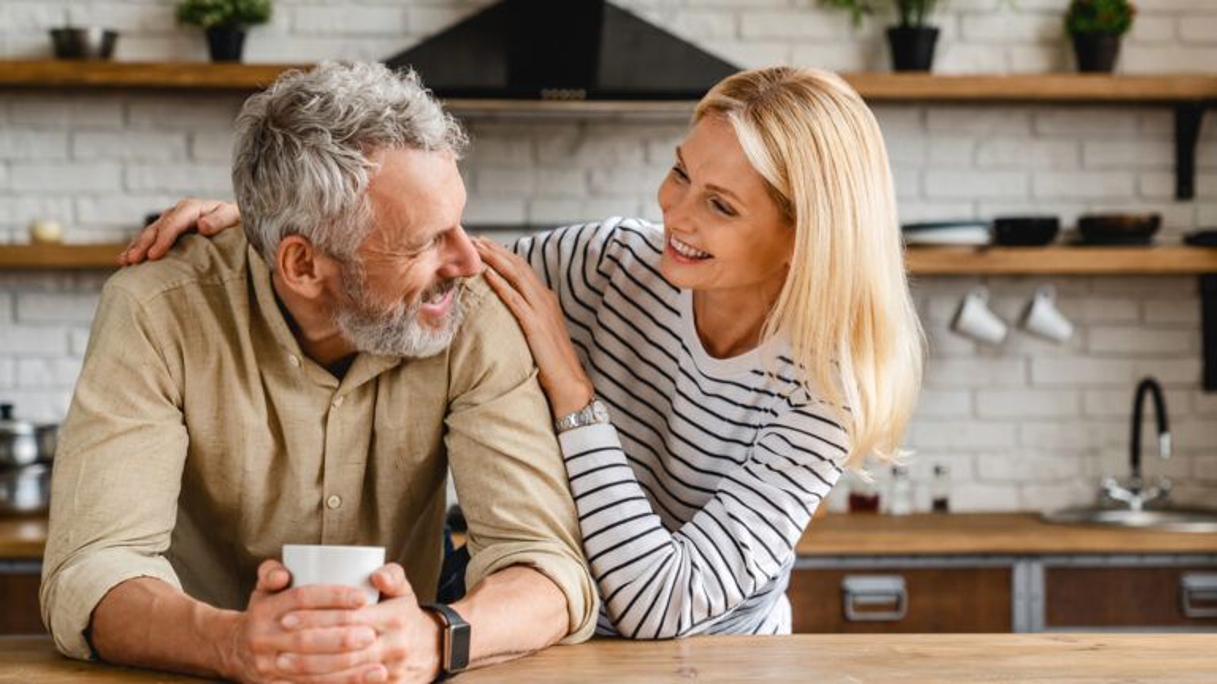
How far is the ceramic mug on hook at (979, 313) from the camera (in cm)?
398.8
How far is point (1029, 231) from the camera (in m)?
3.791
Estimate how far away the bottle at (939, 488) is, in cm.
400.4
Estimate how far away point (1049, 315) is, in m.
3.998
